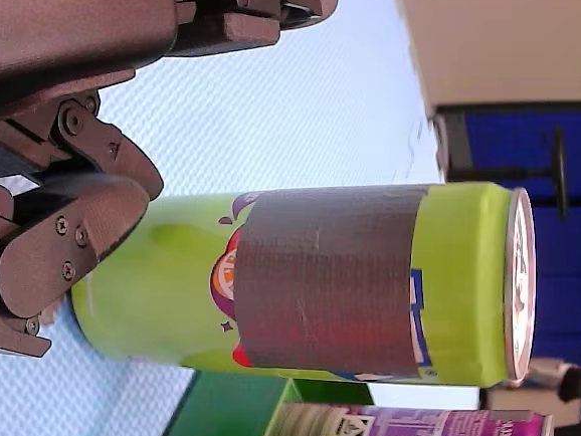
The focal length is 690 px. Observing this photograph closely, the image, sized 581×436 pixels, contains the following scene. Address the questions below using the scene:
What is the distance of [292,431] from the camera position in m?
0.292

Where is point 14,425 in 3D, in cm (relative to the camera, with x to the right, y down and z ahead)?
(-8.7, 6.5, 19.1)

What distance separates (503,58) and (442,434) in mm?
2224

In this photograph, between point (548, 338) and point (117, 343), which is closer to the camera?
point (117, 343)

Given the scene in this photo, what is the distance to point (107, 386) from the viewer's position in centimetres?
23.2

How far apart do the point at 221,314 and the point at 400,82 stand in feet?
1.336

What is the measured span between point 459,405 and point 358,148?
16.08 inches

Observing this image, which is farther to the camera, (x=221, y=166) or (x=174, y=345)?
(x=221, y=166)

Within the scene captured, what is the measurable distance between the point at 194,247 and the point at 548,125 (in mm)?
2379

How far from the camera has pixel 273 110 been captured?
35.3 centimetres

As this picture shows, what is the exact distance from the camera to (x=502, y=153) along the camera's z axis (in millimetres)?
2460

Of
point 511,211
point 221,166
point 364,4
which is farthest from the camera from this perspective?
point 364,4

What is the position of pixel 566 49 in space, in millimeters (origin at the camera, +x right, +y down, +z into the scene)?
(1009, -616, 2141)

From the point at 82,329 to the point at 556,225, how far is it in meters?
2.635

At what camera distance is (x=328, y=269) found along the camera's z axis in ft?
0.567

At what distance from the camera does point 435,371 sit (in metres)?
0.169

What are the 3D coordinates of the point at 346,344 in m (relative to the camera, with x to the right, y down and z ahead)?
(0.015, 0.032, 0.173)

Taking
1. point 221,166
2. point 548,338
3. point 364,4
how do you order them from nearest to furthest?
point 221,166, point 364,4, point 548,338

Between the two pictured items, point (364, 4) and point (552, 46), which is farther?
point (552, 46)

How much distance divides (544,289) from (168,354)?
285.3 cm

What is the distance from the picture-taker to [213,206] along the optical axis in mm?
203

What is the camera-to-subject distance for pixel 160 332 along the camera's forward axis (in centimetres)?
19.9

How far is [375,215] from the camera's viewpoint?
0.175 meters
